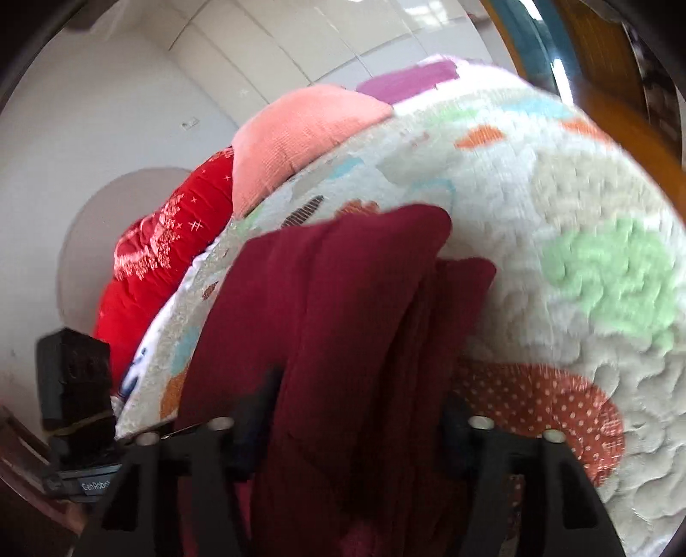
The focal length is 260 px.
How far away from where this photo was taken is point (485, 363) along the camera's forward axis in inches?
4.45

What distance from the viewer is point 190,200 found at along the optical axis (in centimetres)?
61.8

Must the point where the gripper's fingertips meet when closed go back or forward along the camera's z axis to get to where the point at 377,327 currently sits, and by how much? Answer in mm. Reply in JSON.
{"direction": "back", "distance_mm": 23}

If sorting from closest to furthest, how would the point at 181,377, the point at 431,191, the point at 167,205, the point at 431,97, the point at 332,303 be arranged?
the point at 332,303
the point at 431,191
the point at 181,377
the point at 431,97
the point at 167,205

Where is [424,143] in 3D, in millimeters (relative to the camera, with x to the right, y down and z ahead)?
(99, -200, 277)

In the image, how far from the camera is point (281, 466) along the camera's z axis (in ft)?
0.262

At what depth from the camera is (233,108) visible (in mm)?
1753

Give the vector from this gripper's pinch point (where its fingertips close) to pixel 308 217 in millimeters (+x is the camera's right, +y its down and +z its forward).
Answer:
(-50, -153, 218)

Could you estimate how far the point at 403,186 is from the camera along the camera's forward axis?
0.827 feet

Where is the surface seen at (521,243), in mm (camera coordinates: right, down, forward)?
(109, -37, 135)

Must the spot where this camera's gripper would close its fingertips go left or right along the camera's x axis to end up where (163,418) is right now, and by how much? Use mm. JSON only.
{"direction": "left", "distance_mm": 244}

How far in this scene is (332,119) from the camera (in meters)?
0.451

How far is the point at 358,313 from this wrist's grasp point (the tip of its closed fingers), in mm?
38

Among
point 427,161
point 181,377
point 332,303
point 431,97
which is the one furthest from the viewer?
point 431,97

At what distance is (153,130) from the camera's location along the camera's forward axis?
1.256 m

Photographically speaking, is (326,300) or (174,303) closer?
(326,300)

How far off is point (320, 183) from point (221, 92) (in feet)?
7.586

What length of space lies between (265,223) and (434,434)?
0.455 m

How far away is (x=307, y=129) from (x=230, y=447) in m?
0.567

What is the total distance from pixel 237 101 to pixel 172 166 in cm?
87.9

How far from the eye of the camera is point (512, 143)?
0.187 metres

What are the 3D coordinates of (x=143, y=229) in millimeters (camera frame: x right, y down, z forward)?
(-628, -233, 629)

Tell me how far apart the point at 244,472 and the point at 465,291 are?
0.122 metres

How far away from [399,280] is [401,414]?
5.7 cm

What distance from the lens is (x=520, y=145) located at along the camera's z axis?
0.179 meters

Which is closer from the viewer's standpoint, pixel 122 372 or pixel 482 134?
pixel 482 134
